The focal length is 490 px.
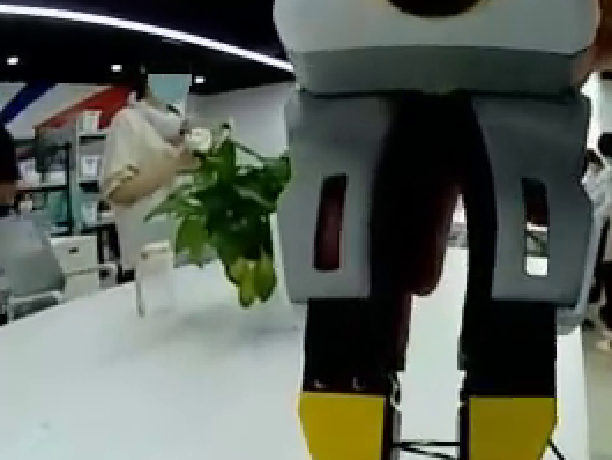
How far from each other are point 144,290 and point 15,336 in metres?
0.321

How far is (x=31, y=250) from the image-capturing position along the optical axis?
2.187 metres

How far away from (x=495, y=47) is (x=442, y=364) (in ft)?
2.045

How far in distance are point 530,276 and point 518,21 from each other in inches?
2.39

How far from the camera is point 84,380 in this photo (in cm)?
66.3

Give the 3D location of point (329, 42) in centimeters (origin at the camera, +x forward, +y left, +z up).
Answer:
(11.2, -0.3, 4.5)

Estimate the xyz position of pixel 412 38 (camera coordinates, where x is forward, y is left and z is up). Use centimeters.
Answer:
(10.7, -2.2, 4.6)

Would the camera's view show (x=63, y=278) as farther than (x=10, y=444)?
Yes

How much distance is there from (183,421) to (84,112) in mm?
6222

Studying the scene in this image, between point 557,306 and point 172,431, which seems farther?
point 172,431

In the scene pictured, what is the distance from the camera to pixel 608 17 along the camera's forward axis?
192 millimetres

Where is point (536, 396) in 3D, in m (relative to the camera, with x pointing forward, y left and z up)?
(0.093, -0.050, -0.035)

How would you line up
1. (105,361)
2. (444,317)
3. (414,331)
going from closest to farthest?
(105,361), (414,331), (444,317)

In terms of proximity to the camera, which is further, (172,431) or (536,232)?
(172,431)

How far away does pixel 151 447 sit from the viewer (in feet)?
1.537

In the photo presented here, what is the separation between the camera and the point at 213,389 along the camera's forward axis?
0.610 metres

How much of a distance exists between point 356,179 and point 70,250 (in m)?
3.385

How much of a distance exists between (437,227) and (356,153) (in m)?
0.032

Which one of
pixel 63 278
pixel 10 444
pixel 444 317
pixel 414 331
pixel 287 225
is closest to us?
pixel 287 225

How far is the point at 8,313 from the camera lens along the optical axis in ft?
6.130

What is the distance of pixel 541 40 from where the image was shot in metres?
0.101

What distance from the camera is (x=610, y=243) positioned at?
2.605 metres

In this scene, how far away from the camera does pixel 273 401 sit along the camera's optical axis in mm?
569
